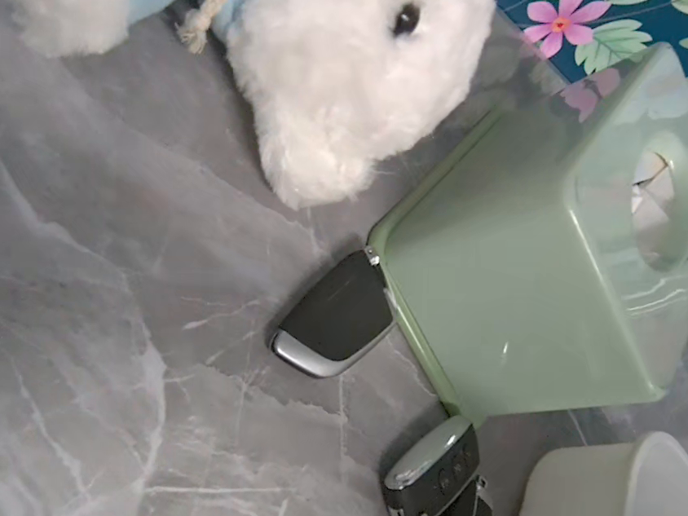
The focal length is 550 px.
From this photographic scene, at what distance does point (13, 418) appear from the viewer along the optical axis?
0.16 meters

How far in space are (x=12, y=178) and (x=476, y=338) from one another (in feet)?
0.71

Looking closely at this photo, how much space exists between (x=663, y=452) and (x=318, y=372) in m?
0.23

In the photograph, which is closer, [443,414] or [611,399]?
[611,399]

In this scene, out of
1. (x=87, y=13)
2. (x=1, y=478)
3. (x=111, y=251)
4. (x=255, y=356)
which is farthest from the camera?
(x=255, y=356)

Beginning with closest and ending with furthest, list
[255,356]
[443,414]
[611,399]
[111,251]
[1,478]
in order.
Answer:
[1,478] → [111,251] → [255,356] → [611,399] → [443,414]

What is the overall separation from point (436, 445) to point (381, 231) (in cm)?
10.6

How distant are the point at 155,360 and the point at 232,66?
0.400 feet

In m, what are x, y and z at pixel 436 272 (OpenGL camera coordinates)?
(0.042, -0.008, -0.278)

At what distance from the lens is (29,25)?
17.3 cm

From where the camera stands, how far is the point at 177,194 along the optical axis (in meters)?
0.23

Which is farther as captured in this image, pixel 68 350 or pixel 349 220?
pixel 349 220

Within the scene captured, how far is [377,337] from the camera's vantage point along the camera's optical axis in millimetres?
268

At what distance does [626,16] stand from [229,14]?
1.274 ft

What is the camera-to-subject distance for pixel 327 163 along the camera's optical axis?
0.25 meters

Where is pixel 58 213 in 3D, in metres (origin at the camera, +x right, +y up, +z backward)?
(-0.105, 0.015, -0.190)

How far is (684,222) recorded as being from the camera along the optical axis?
32.2 centimetres

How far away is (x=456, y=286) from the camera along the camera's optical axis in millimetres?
275

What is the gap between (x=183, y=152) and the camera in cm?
23.4

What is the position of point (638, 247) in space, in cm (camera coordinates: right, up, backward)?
(13.6, 0.2, -29.1)

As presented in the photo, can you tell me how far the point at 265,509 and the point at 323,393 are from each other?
0.06 m

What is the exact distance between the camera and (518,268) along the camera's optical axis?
0.26 m

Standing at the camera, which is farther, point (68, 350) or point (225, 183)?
point (225, 183)
